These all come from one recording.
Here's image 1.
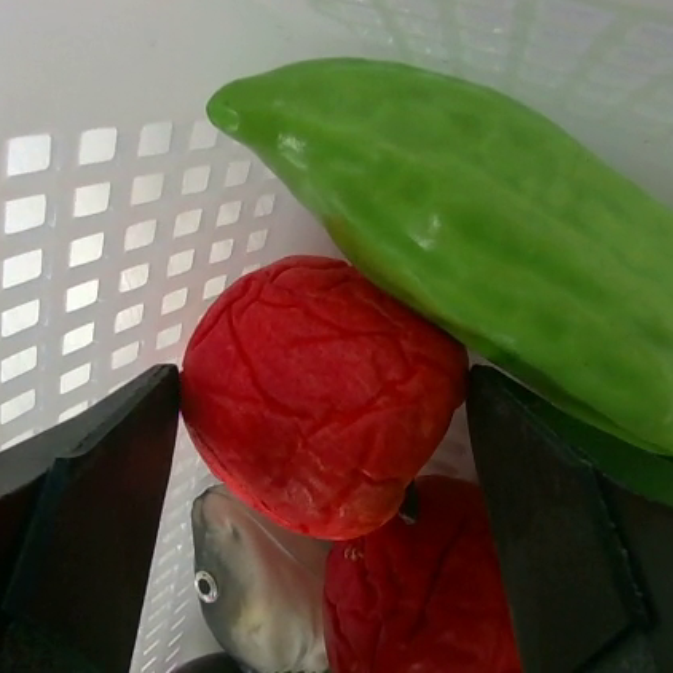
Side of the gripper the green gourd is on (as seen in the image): right
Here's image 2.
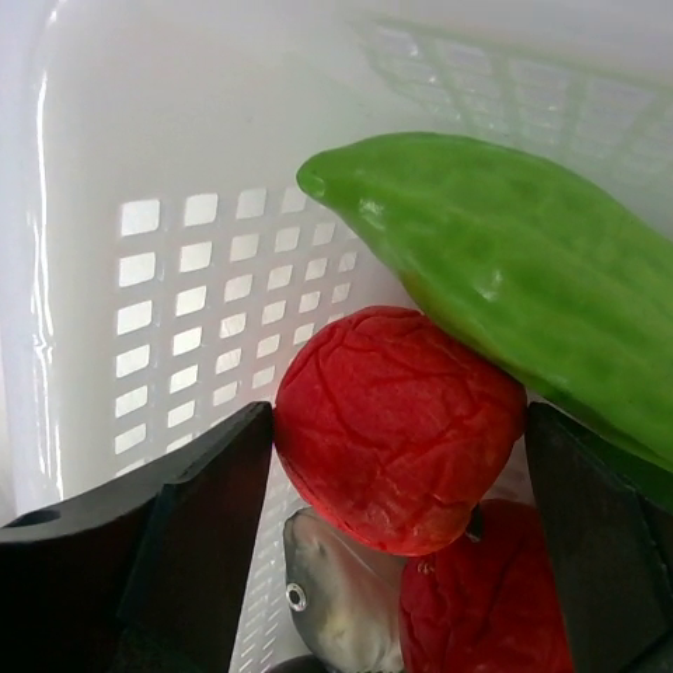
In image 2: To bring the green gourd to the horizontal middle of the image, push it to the left.
